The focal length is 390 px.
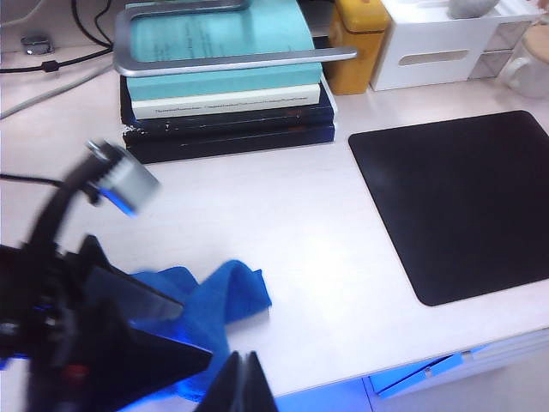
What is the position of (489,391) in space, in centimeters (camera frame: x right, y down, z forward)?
(63.2, 56.3, 117.7)

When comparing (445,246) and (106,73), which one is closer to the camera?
(445,246)

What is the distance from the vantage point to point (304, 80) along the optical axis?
53.7 cm

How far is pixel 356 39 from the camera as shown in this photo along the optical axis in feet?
1.83

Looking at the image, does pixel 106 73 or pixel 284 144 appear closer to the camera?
pixel 284 144

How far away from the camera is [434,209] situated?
529 mm

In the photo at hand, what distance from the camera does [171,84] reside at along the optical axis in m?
0.50

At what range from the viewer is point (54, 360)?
7.05 inches

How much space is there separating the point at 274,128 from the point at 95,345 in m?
0.42

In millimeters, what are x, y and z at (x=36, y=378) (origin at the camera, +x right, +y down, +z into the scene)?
(-111, 79, 178)

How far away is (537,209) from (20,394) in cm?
65.3

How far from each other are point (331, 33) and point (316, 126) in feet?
0.53

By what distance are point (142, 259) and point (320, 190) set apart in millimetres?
246

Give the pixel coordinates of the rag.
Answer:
(218, 299)

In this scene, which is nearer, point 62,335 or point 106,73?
point 62,335

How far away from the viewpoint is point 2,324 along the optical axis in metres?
0.19

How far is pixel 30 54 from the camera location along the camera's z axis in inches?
25.12

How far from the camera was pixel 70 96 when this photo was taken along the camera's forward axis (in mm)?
601
